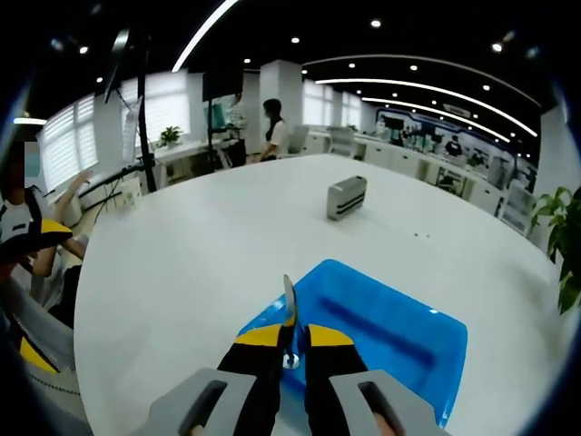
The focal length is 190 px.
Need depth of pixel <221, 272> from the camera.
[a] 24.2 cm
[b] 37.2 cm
[a]
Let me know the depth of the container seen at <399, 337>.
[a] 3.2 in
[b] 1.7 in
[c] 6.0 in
[c]
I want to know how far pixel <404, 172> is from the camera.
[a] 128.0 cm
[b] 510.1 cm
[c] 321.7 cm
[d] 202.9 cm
[d]
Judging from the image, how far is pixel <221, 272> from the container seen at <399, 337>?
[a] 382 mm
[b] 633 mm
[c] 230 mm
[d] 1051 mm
[c]
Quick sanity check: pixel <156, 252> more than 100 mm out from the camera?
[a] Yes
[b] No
[a]
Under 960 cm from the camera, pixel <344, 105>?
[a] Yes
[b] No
[a]
